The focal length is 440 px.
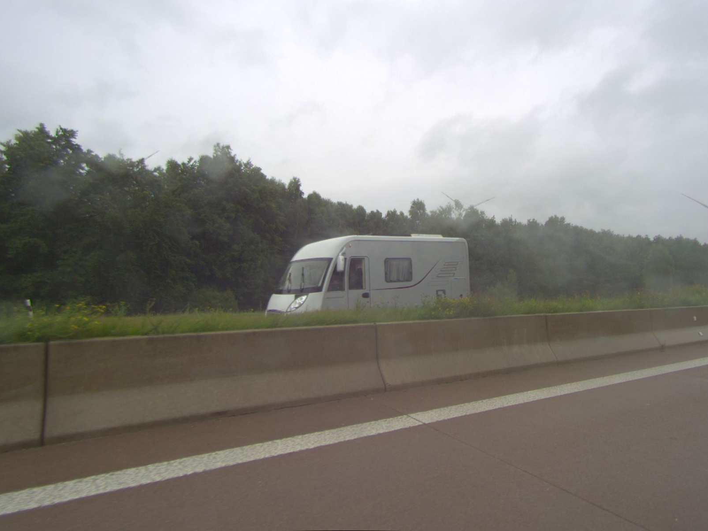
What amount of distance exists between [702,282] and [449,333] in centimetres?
1135

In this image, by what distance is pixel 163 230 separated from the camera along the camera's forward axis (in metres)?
40.3

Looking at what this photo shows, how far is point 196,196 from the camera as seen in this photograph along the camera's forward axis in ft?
159

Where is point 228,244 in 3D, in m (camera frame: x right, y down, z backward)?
(-14.24, -2.29, -49.36)

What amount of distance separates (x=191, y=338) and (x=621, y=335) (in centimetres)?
810

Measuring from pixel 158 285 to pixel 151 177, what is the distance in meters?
10.6

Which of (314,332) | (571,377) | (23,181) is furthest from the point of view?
(23,181)

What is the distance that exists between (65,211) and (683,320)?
47439mm

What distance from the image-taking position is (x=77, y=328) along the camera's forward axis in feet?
13.3

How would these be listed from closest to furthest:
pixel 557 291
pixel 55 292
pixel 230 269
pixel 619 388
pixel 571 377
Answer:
pixel 55 292
pixel 619 388
pixel 571 377
pixel 557 291
pixel 230 269

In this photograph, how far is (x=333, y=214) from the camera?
79280 millimetres

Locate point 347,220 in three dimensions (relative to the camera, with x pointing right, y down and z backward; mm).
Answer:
(-1270, -7917, -79662)

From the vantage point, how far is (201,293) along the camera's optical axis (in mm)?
44014

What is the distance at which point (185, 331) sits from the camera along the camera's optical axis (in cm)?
451

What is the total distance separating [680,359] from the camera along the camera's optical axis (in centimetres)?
767

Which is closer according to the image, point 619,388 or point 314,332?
point 314,332

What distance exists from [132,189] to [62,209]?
25.9 feet

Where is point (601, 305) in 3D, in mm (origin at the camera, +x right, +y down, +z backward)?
(4961, 785, -8801)

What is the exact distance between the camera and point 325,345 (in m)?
5.25

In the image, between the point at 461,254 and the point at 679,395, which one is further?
the point at 461,254

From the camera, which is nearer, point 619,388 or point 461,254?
point 619,388

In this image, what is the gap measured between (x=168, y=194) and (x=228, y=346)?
41.5 metres

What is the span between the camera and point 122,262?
38.1m
